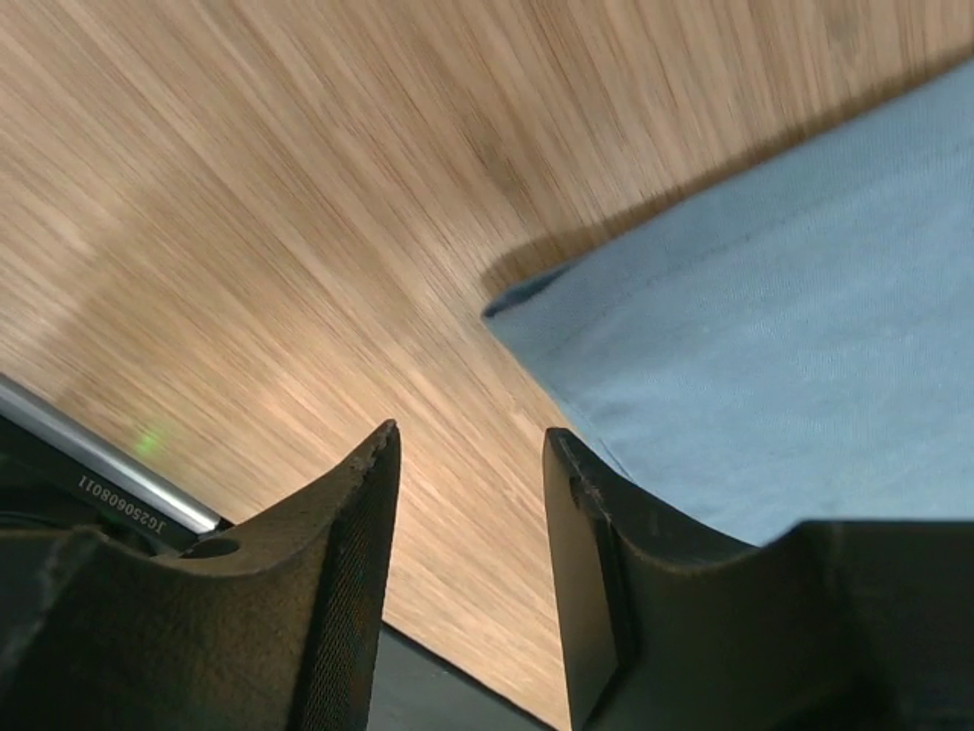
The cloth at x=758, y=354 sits 0.081 meters from the gripper's fingertips.
